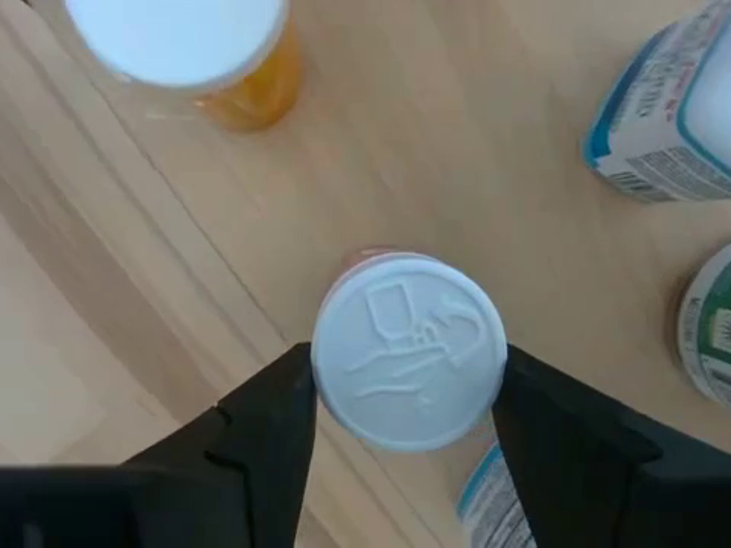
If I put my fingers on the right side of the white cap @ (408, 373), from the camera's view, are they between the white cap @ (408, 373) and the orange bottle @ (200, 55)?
No.
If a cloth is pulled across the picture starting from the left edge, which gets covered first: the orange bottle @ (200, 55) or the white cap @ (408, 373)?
The orange bottle.
